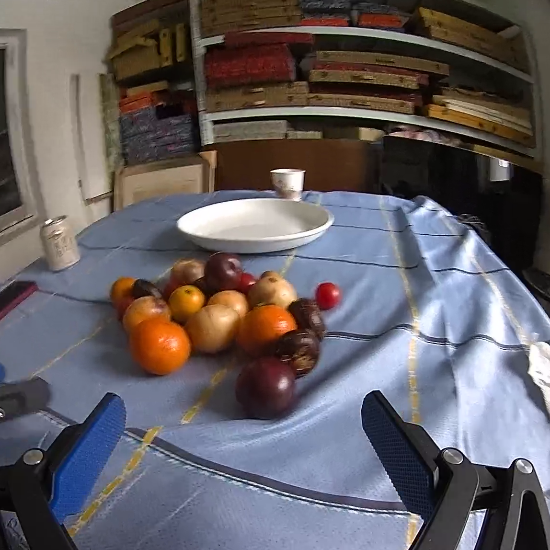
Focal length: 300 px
Operator: If a lamp at the camera lit two equally pale objects, which would get less light, the dark wrinkled fruit at (305,310) or the red phone?
Robot: the red phone
Operator: In a mirror-image copy of this picture, where would the dark wrinkled fruit at (305,310) be relative to the red phone: left or right?
Robot: left
Operator: A scanner reads this picture one horizontal line at a time, beginning with the top line. Which of the dark brown fruit at (265,386) or the red phone does it reach first?
Robot: the red phone
Operator: If a wiper moved rightward across the whole photo, which would it pass later, the red phone or the dark brown fruit at (265,386)?
Robot: the dark brown fruit
Operator: Treating the image as a 2D array with row 0 at the bottom, is the dark brown fruit at (265,386) in a higher-numbered row than the red phone?
Robot: no
